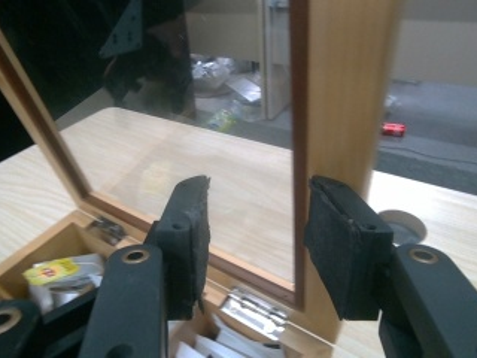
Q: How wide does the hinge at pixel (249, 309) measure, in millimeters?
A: That'd be about 16mm.
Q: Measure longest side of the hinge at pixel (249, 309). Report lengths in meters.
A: I make the hinge at pixel (249, 309) about 0.039m.
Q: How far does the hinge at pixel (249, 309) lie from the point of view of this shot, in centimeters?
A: The camera is 19.2cm from the hinge at pixel (249, 309).
